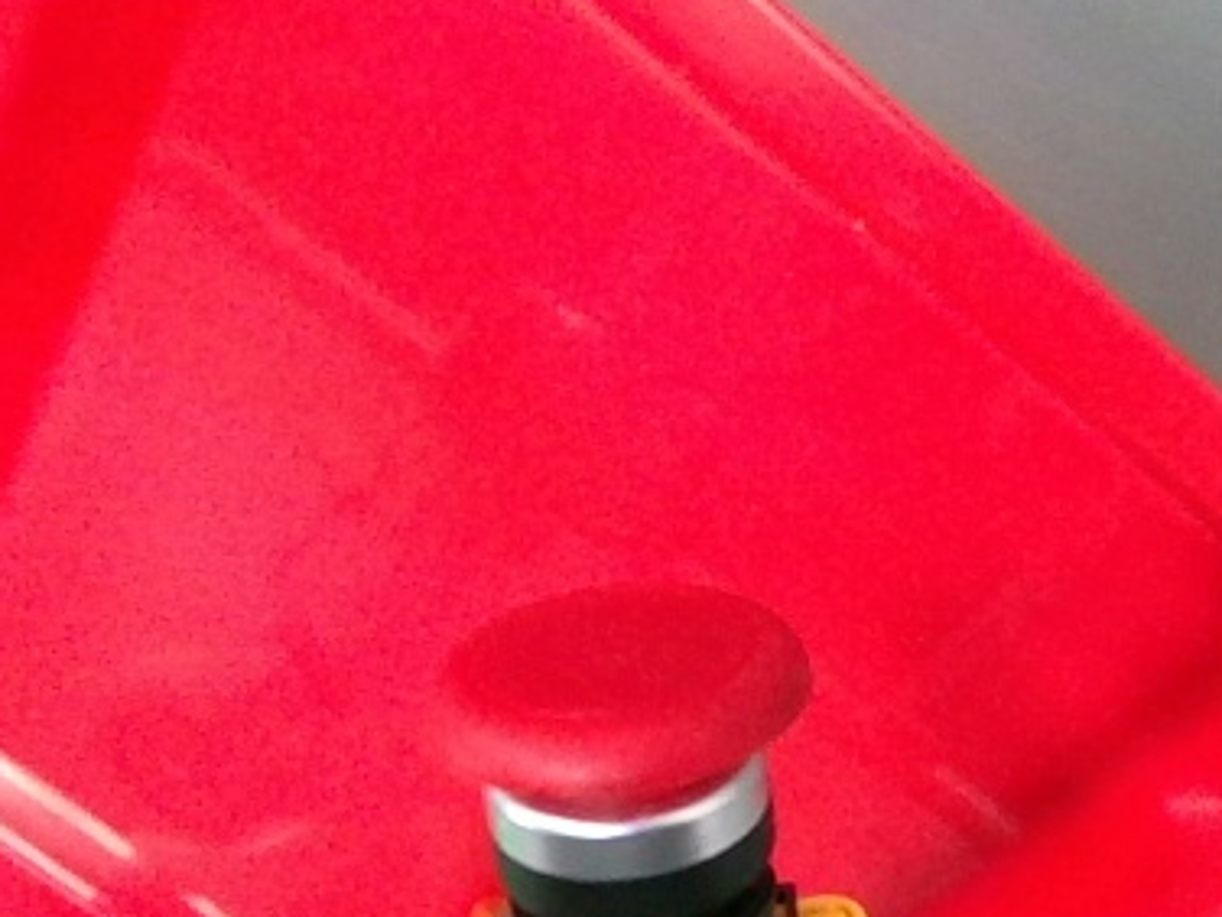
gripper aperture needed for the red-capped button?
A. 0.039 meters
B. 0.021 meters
A
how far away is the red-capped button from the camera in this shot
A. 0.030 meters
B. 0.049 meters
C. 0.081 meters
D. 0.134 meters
D
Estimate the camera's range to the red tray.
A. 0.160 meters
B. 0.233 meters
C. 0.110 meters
B
